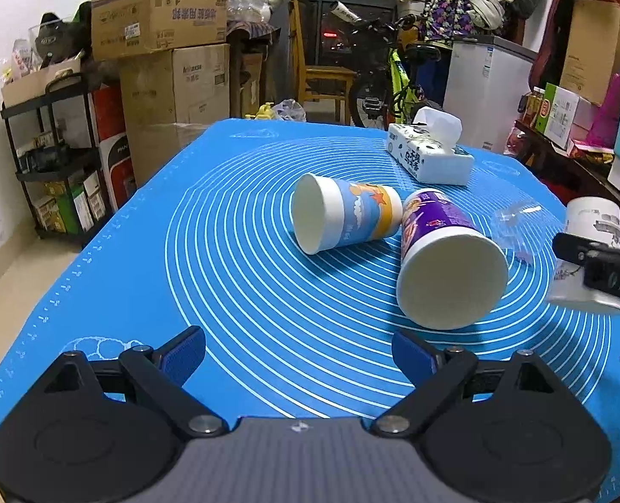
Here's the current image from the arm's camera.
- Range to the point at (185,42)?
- Estimated at 77.2 cm.
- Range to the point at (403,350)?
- Estimated at 12.7 cm.
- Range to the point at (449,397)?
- Estimated at 6.9 cm.
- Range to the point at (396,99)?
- Estimated at 110.7 cm.
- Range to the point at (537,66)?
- Estimated at 89.9 cm.
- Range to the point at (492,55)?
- Estimated at 105.4 cm.
